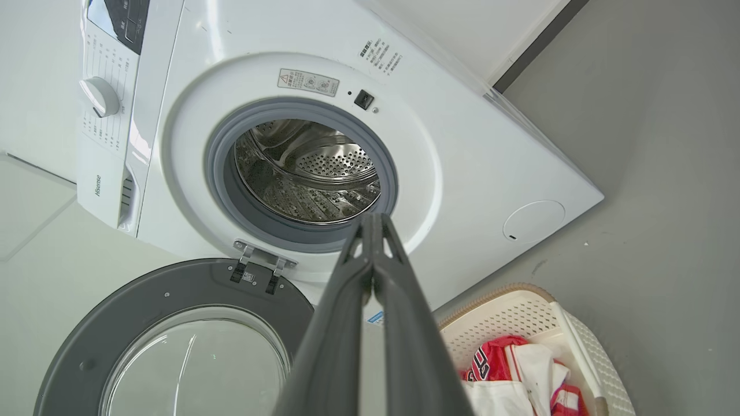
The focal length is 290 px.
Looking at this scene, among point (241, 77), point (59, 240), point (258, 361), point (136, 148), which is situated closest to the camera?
point (241, 77)

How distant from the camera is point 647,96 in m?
0.535

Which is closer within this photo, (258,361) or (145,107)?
(145,107)

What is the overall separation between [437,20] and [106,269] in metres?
1.484

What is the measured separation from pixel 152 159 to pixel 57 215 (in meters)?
1.219

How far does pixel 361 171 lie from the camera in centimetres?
92.8

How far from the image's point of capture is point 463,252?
0.599 m

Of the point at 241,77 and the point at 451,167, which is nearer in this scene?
the point at 241,77

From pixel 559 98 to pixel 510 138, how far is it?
1.496 ft

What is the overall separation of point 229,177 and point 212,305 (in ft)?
0.804

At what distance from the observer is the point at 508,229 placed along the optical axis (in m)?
0.553

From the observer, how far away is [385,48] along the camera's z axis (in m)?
0.350

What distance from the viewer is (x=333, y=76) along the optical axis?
1.285ft

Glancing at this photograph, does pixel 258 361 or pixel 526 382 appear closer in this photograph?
pixel 526 382

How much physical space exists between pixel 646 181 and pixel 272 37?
25.16 inches

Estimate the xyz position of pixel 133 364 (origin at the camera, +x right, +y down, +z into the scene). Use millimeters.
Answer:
(-380, 260, 455)

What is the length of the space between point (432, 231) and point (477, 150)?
0.185 meters

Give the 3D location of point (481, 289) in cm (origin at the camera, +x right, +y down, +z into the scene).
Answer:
(27.1, 19.9, 67.5)

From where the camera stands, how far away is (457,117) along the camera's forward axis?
40.6 centimetres

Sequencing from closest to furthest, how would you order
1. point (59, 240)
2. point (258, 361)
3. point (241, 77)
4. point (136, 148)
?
point (241, 77) < point (136, 148) < point (258, 361) < point (59, 240)

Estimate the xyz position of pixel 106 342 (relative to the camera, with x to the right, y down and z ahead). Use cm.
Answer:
(-42.3, 22.3, 45.1)

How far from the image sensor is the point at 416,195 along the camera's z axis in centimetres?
52.1

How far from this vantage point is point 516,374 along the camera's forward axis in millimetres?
472
